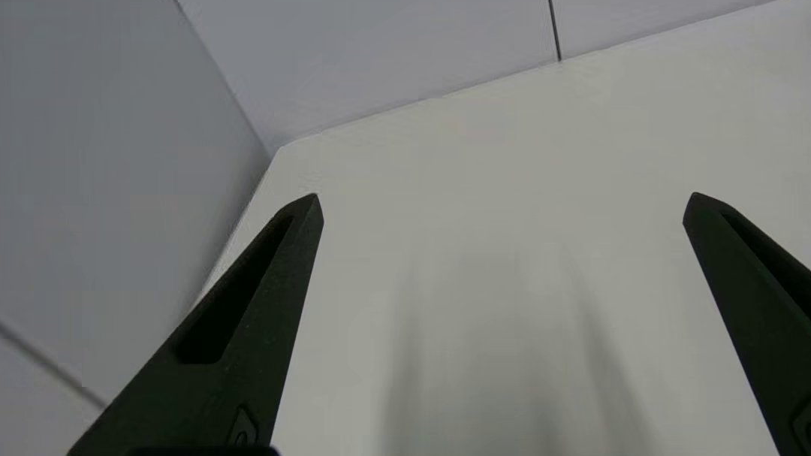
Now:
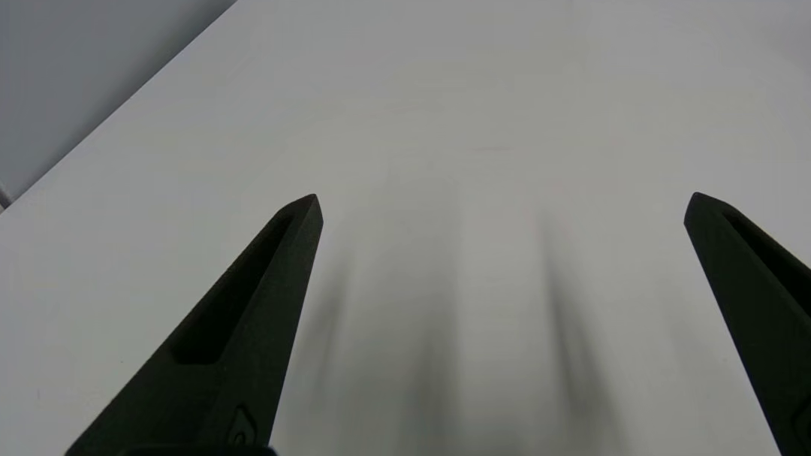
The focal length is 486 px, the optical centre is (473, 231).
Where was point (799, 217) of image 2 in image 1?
out of view
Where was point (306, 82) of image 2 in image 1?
[342, 231]
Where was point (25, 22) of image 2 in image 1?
[118, 263]
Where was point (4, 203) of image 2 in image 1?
hidden
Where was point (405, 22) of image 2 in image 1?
[416, 140]
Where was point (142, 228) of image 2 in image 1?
hidden
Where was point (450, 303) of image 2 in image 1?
[508, 439]
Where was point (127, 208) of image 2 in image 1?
hidden
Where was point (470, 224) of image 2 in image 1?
[511, 349]
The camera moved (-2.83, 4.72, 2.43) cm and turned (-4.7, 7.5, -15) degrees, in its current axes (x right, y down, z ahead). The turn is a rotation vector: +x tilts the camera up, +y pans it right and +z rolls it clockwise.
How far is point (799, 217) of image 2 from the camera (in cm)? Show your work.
Match in image 1: out of view, so can't triangulate
Depth ≈ 27.1 cm
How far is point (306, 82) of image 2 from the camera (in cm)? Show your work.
Match in image 1: (342, 231)
Lens distortion: small
Corrected for the turn = (342, 231) rotated by (4.7, -7.5, 15) degrees = (281, 146)
Disparity in y = 146 - 82 = 64 px
Pixels from centre = 146 - 231 = -85 px
Depth = (focal length · move down - pixels from centre · move ahead) / disparity = (486 · 4.72 - (-85) · 2.43) / 64 = (2293.92 - (-206.55)) / 64 = 2500.47 / 64 = 39.1 cm
